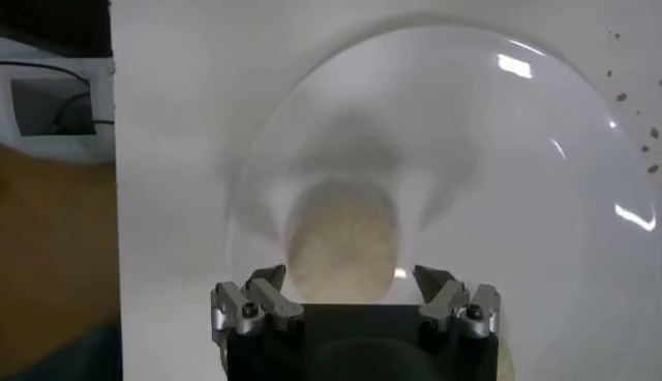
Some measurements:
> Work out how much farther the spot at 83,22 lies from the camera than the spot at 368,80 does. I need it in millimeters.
425
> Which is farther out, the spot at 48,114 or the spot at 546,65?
spot at 48,114
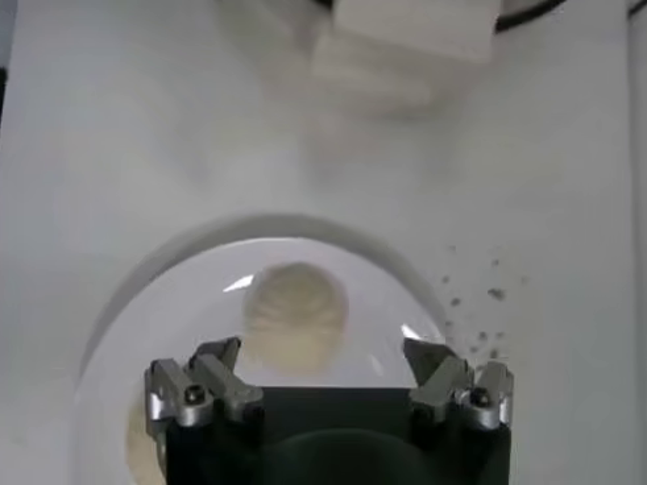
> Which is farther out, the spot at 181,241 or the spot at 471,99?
spot at 471,99
